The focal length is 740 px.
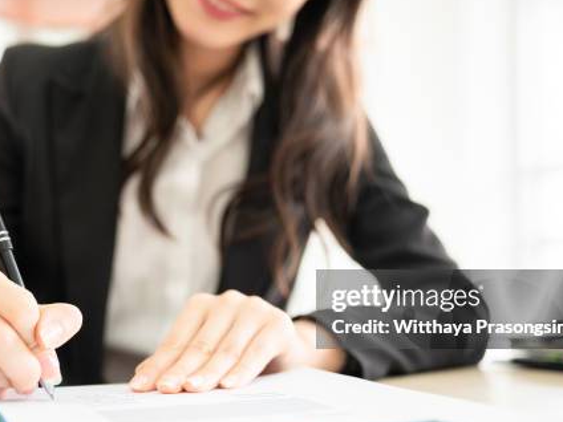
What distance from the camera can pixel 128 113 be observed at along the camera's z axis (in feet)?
3.36

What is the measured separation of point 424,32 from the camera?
8.49 feet

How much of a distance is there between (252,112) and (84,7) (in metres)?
0.77

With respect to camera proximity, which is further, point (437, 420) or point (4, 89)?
point (4, 89)

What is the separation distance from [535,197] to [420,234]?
1585 mm

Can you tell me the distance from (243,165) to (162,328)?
0.84ft

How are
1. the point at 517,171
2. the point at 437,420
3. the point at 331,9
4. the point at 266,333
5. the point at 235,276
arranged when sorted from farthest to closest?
the point at 517,171
the point at 331,9
the point at 235,276
the point at 266,333
the point at 437,420

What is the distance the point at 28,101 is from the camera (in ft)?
3.24

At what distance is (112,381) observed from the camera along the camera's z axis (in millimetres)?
938

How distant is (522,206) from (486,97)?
38 cm

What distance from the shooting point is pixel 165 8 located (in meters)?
1.07

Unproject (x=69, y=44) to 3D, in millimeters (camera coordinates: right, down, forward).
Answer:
(-316, -249, 1092)

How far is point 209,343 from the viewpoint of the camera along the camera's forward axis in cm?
56

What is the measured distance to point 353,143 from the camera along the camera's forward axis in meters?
1.04

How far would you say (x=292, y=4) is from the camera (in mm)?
983

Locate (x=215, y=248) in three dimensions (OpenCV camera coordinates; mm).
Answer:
(-90, 52, 1009)

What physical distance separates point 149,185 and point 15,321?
20.3 inches

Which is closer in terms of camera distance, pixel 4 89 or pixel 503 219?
pixel 4 89

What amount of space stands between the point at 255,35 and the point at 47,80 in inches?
12.0

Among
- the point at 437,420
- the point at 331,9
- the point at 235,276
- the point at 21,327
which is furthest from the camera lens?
the point at 331,9

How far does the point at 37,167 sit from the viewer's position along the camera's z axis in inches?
37.5

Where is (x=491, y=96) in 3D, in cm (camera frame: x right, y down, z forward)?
(69, -38, 249)

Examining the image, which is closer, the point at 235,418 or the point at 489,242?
the point at 235,418
